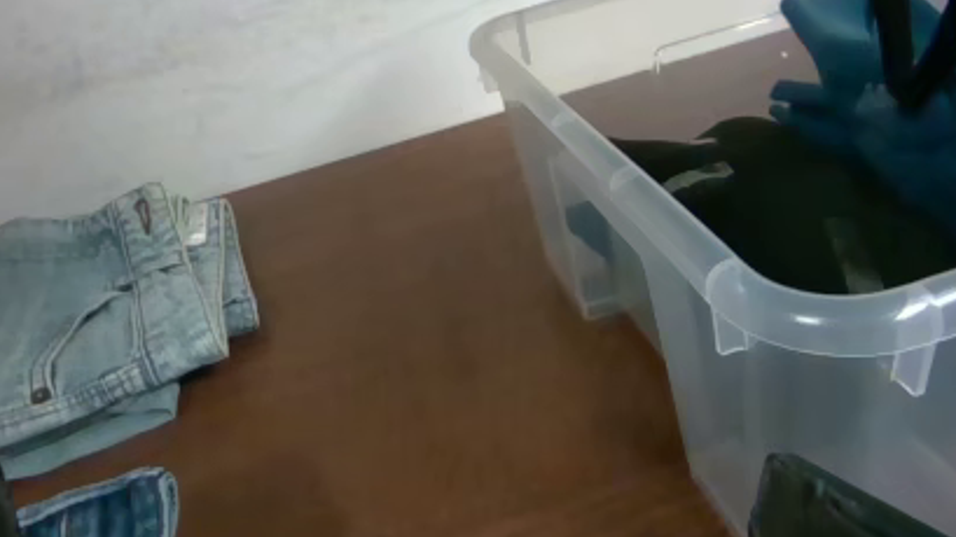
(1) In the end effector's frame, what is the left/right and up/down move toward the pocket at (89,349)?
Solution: 0.165 m to the left / 0.170 m down
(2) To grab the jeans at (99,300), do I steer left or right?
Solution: left
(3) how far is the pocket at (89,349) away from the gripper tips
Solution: 0.363 m
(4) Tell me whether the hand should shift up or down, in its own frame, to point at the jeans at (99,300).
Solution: down
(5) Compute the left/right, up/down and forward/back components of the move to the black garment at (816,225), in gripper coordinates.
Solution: 0.167 m to the right / 0.055 m down / 0.195 m forward
